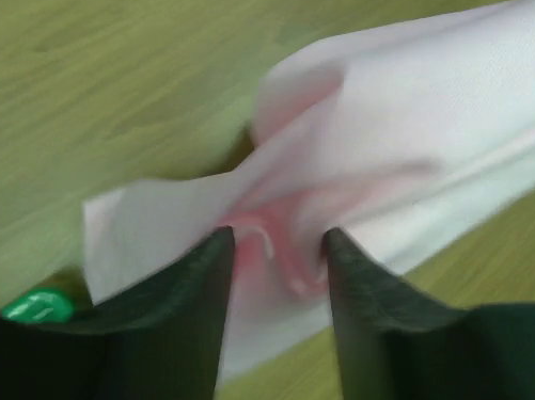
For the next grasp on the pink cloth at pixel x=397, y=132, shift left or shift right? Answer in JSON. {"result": "right"}
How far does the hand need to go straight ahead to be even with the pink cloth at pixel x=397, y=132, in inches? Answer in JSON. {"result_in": 1}
